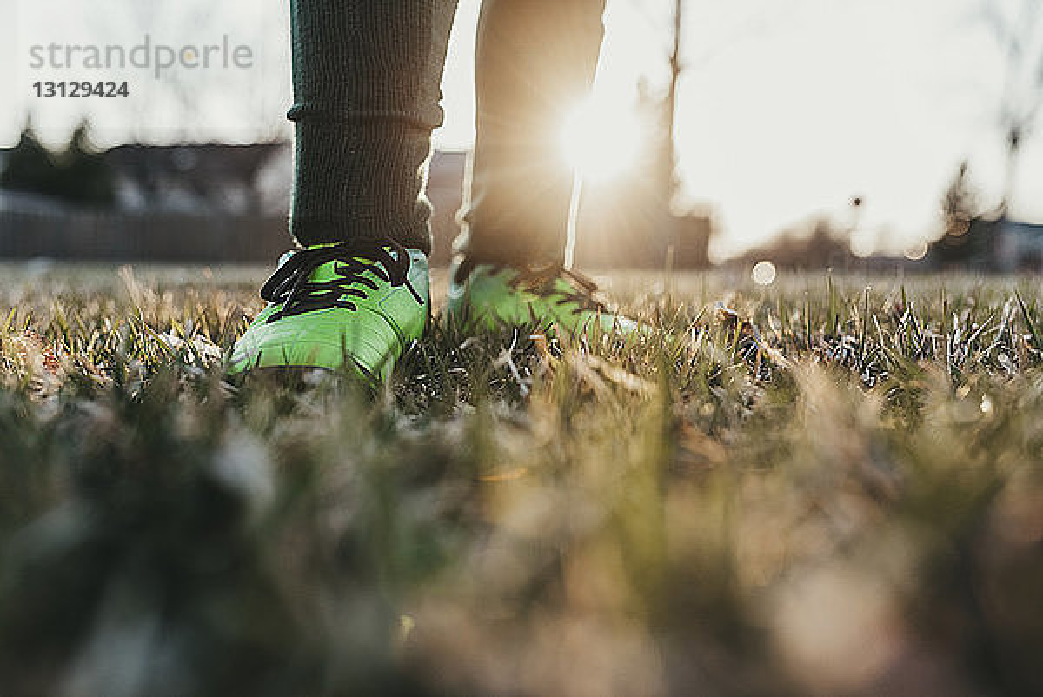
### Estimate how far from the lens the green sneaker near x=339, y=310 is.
It's about 62.4 cm away.

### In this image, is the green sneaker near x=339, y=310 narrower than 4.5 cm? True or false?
False

